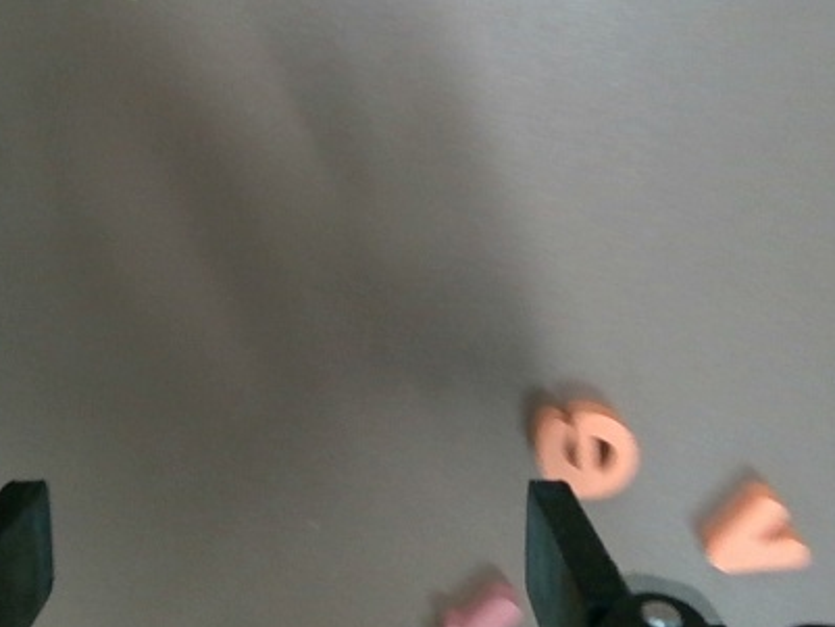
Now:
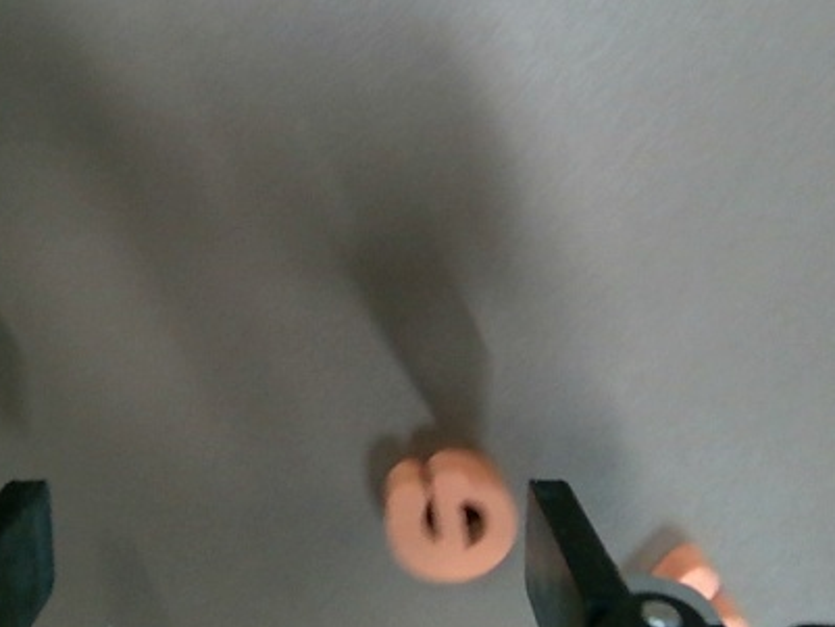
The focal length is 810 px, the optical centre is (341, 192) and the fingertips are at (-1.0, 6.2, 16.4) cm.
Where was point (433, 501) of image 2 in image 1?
[572, 436]
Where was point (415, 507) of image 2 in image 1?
[558, 438]
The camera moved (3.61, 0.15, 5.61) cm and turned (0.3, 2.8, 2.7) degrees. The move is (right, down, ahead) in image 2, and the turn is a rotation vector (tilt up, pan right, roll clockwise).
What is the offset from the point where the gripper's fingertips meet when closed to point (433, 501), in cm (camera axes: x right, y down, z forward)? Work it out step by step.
Match in image 1: (572, 436)
Lens distortion: small
Without the rotation = (572, 436) rotated by (-0.3, -2.8, -2.7) degrees = (541, 427)
Parallax in x = 541 − 433 = 108 px
Pixels from centre = 541 − 341 = 200 px
Depth = (focal length × move right − pixels from centre × move ahead) / parallax = (810 × 3.61 − 200 × 5.61) / 108 = (2924.1 − 1122) / 108 = 1802.1 / 108 = 16.7 cm
Right of the camera = (x − centre x) × depth / focal length = (433 − 341) × 16.7 / 810 = 1.9 cm
Down from the camera = (y − centre y) × depth / focal length = (501 − 192) × 16.7 / 810 = 6.4 cm
From the fingertips = (right, down, depth) − fingertips = (1.9, 6.4, 16.7) − (-1.0, 6.2, 16.4) = (2.9, 0.2, 0.3) cm
Would the fingertips close on that exact spot? maybe
